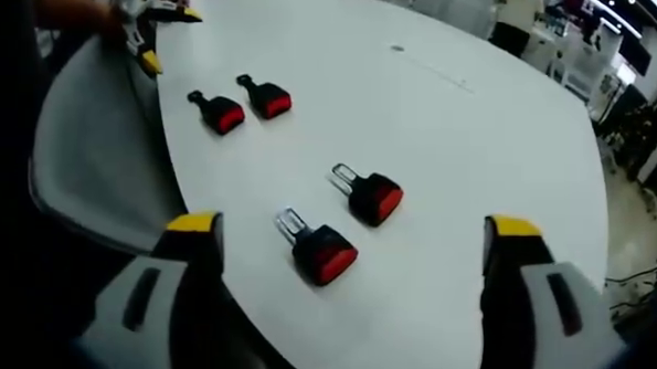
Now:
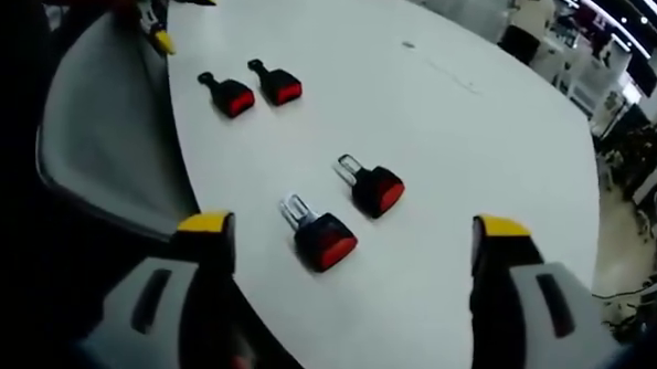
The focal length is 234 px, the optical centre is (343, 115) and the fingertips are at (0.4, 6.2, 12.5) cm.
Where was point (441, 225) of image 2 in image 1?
[444, 229]
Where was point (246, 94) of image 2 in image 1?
[236, 110]
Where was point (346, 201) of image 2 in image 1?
[343, 211]
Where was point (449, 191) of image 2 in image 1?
[450, 193]
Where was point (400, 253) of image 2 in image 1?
[403, 261]
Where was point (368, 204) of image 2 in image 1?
[366, 213]
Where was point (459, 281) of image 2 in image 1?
[468, 283]
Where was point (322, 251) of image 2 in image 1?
[321, 265]
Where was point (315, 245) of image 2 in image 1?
[314, 259]
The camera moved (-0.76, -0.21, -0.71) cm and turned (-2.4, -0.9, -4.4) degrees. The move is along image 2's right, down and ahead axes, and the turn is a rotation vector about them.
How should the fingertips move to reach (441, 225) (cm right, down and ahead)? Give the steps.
Match in image 1: (444, 229)
Lens distortion: too large to triangulate
Depth by eye: about 24.8 cm
Right of the camera: about 12.0 cm
Down from the camera: about 13.7 cm
Offset = (right, down, depth) - fingertips = (12.0, 13.7, 24.8) - (0.4, 6.2, 12.5) = (11.6, 7.5, 12.3) cm
Between the fingers? no
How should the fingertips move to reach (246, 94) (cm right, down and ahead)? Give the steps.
Match in image 1: (236, 110)
Lens distortion: small
Corrected for the turn = (236, 110) rotated by (2.4, 0.9, 4.4) degrees = (241, 92)
Shift in x = 241 - 246 = -5 px, too small to triangulate
Depth by eye: about 32.9 cm
Right of the camera: about -14.5 cm
Down from the camera: about -3.1 cm
Offset = (right, down, depth) - fingertips = (-14.5, -3.1, 32.9) - (0.4, 6.2, 12.5) = (-14.9, -9.3, 20.4) cm
Between the fingers? no
